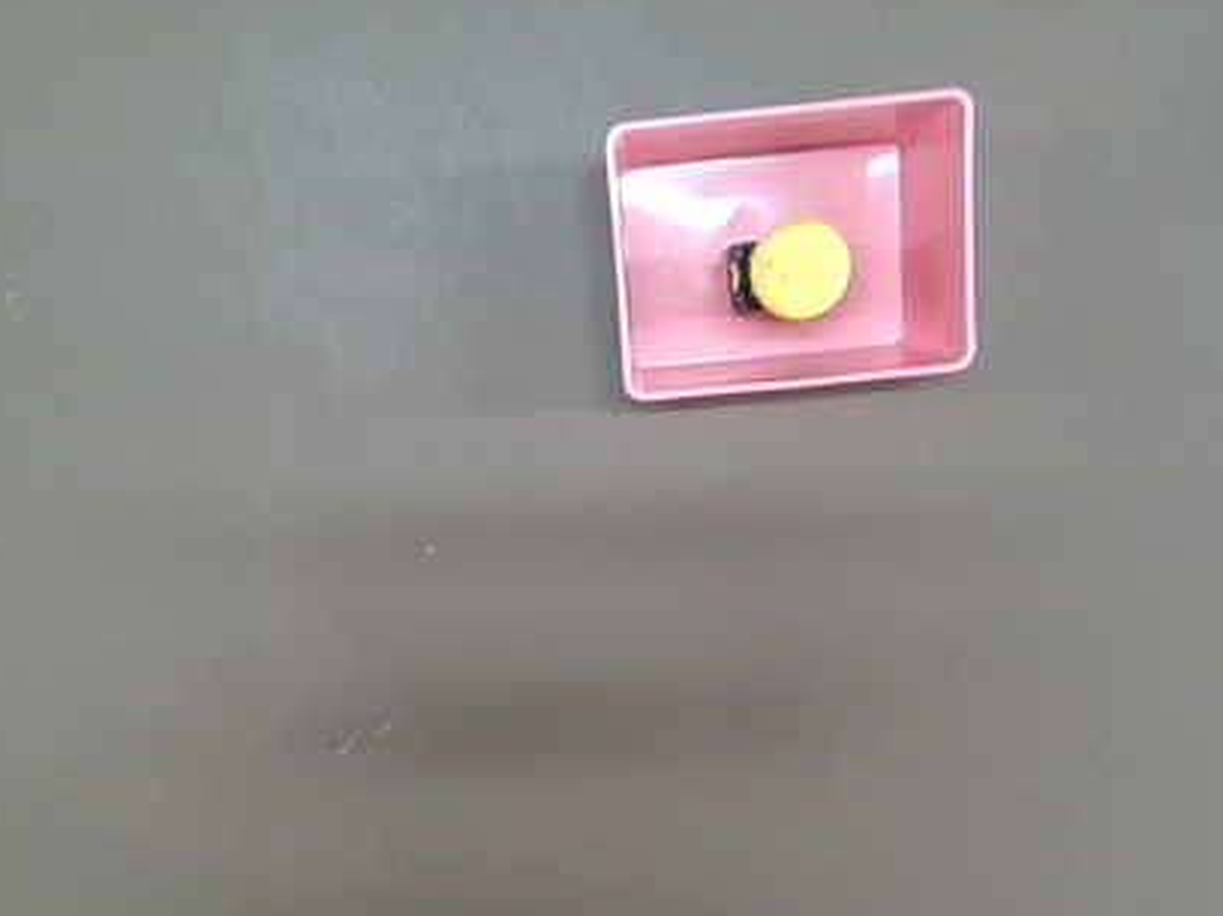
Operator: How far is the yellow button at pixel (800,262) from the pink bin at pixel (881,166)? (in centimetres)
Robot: Approximately 10.7 centimetres.
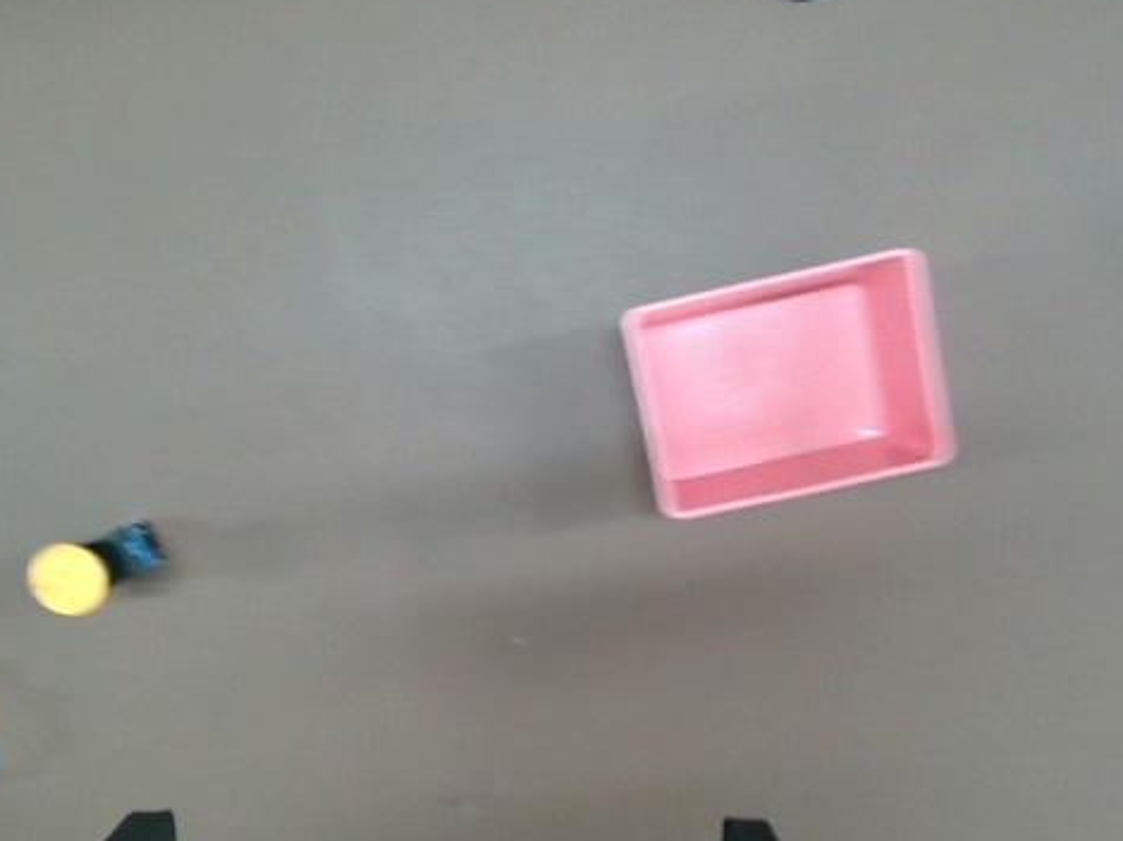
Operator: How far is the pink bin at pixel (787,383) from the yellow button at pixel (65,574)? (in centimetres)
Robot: Approximately 40.9 centimetres.
